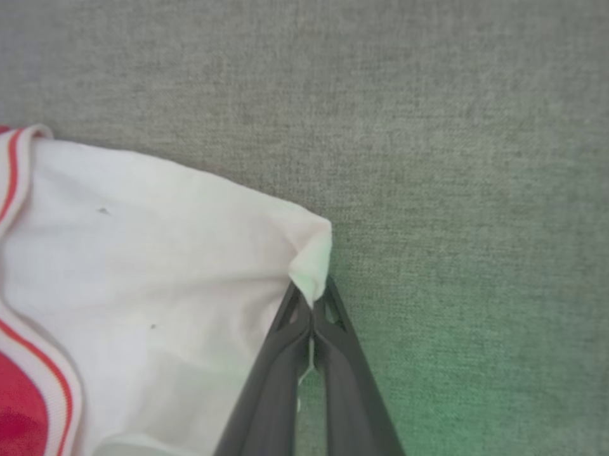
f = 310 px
Question: Estimate, in the real 3D scene, the distance from the spot at (x=598, y=318) to the spot at (x=195, y=159).
Options: 6.5cm | 14.1cm
Answer: 14.1cm

Question: How long would a straight line from the spot at (x=487, y=151) to the spot at (x=581, y=114) be?
Options: 3.2cm | 1.5cm
Answer: 3.2cm

Question: What's the camera's distance to the spot at (x=577, y=209)?
Options: 14.2cm | 9.6cm
Answer: 9.6cm

Question: How far back from the lens is the spot at (x=195, y=159)?
Options: 10.9cm | 3.1cm | 5.8cm
Answer: 10.9cm

